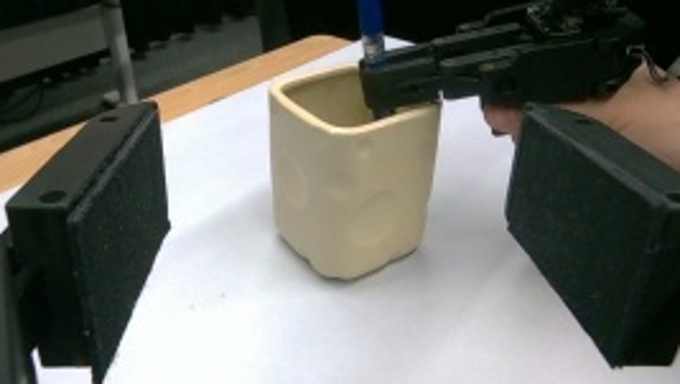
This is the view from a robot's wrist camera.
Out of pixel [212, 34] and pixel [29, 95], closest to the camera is pixel [29, 95].
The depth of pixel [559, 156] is ninety-eight millimetres.
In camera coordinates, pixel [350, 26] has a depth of one thousand three hundred eighty-nine millimetres.
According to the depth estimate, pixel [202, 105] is five hundred eighty-three millimetres from the camera.
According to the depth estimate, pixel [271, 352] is two hundred ninety-nine millimetres from the camera.
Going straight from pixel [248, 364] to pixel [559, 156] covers two hundred thirty-four millimetres.
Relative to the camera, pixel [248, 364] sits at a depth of two hundred ninety-two millimetres.
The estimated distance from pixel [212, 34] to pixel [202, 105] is two thousand one hundred seventy-five millimetres.
